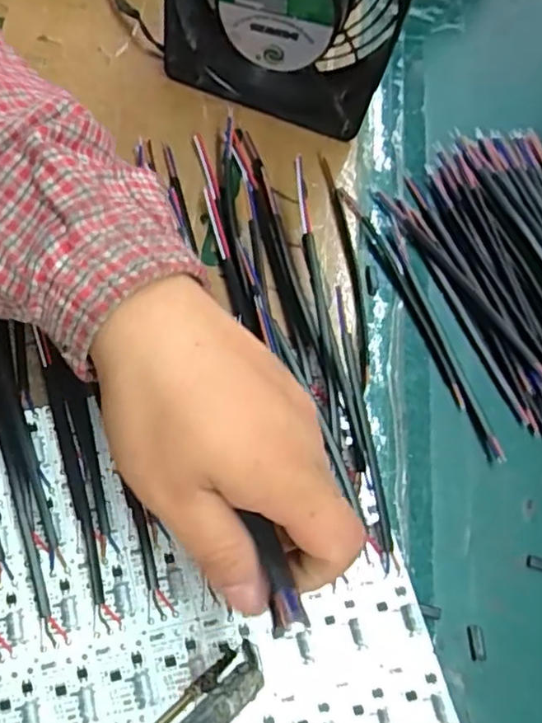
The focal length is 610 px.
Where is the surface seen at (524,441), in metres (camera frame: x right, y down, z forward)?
(0.124, 0.046, 0.340)

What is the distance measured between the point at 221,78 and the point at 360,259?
0.134m

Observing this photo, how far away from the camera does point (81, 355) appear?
0.769 feet

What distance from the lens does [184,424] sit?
21.2cm

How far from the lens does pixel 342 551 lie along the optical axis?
227mm

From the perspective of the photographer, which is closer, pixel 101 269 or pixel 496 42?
pixel 101 269

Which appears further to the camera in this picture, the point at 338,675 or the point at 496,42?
the point at 496,42

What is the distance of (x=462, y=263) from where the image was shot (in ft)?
1.223

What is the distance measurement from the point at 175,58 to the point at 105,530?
273mm

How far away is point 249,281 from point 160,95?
14.7 centimetres

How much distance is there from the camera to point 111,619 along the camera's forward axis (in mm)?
263

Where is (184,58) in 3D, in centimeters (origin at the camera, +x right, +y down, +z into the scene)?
(-5.6, -16.7, 38.0)

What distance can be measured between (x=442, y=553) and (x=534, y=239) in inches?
7.00

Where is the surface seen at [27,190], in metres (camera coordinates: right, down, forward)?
(-0.095, -0.062, 0.232)

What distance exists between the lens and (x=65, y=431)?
0.295 meters

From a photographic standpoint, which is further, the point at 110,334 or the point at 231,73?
the point at 231,73

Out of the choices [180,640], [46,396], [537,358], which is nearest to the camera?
[180,640]

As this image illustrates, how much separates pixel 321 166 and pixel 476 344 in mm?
131

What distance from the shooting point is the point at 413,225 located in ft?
1.244

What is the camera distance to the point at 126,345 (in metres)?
0.218

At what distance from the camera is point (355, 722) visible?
26.4 cm

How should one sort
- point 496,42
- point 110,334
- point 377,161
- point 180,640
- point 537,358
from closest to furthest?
point 110,334 < point 180,640 < point 537,358 < point 377,161 < point 496,42

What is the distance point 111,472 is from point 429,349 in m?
0.183
